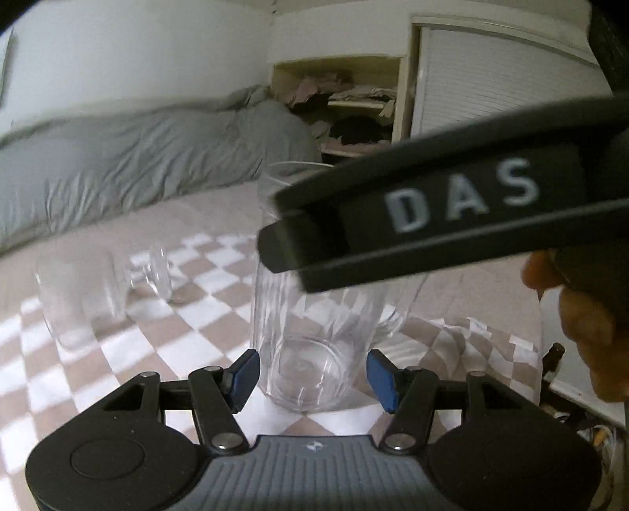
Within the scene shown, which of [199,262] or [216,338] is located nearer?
[216,338]

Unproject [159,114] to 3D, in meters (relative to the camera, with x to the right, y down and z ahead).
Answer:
(-0.637, -0.702, 0.933)

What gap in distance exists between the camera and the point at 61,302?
0.559ft

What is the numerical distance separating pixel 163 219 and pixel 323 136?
113.6cm

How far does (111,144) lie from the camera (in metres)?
0.74

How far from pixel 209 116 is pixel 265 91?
17.37 inches

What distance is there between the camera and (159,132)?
2.912ft

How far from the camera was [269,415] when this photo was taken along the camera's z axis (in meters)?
0.17

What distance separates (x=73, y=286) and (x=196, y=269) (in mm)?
150

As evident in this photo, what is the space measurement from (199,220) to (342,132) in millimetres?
1123

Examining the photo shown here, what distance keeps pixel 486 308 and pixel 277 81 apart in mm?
1689

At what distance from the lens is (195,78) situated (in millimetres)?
1088

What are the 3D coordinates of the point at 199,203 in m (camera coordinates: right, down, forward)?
(-0.346, -0.246, 0.815)

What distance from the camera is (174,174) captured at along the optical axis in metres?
0.87

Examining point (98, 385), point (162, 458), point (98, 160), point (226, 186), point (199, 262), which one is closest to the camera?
point (162, 458)

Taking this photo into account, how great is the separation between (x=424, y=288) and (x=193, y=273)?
0.37 meters

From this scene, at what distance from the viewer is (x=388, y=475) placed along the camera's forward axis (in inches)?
1.94

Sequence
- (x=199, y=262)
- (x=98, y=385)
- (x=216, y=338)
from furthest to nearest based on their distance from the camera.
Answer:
1. (x=199, y=262)
2. (x=216, y=338)
3. (x=98, y=385)

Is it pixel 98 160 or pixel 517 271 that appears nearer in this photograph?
pixel 517 271

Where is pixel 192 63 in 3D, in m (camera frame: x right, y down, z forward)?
(-0.588, -1.080, 1.029)

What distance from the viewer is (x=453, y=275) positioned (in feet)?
1.70

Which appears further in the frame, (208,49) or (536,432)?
(208,49)

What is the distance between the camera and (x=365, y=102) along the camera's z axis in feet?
3.91
